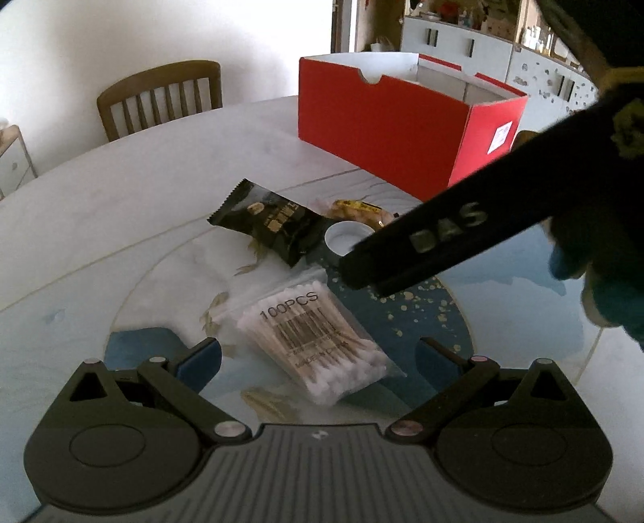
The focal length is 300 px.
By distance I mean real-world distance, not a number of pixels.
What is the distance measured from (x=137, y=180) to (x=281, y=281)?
0.780 ft

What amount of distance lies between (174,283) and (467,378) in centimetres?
19.8

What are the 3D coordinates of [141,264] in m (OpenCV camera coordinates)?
(-0.144, -0.002, 0.215)

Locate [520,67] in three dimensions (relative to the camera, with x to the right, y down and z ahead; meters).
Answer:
(1.244, -1.228, 1.220)

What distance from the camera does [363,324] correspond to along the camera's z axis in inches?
7.36

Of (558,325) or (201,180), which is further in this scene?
(201,180)

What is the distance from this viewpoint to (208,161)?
322 mm

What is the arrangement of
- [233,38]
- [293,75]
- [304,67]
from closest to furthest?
[304,67] < [233,38] < [293,75]

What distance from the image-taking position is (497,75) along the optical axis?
1.394m

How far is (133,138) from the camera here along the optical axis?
0.385m

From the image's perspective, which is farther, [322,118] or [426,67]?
[426,67]

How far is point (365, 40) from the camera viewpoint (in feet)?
7.655

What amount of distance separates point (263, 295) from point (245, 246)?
51 millimetres

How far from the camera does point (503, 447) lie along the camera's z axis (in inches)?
1.82

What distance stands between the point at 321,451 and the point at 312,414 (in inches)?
4.10

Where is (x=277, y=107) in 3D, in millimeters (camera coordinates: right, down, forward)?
(-67, -267, 449)

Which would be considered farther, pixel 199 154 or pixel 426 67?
pixel 426 67

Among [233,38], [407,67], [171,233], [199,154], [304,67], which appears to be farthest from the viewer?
[233,38]

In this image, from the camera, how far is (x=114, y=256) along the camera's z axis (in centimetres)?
21.9

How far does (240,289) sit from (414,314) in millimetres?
119

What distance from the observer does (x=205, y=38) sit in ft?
2.569

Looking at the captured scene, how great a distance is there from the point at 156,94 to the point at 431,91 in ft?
3.365

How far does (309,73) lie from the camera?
0.931ft
